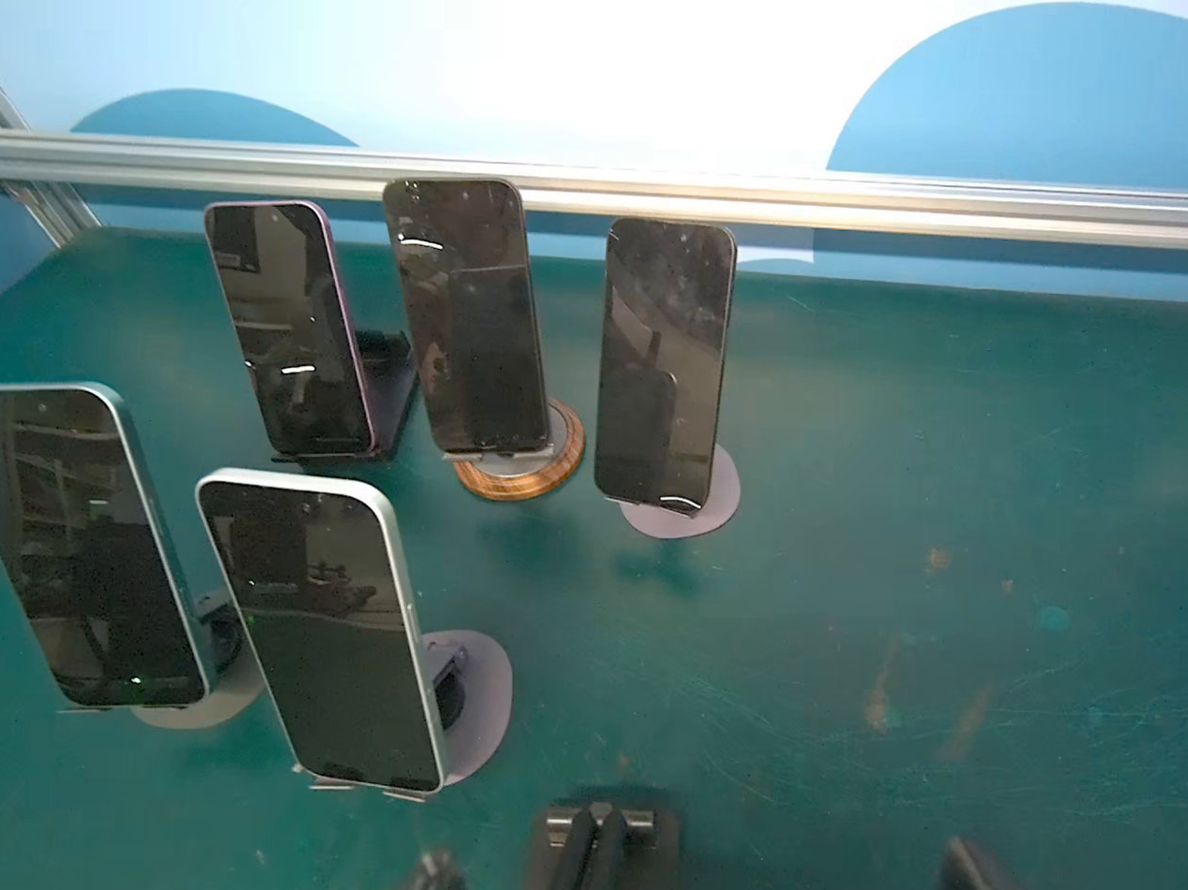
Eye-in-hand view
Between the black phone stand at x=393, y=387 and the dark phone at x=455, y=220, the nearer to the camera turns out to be the dark phone.
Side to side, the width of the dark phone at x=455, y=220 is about 7 cm.
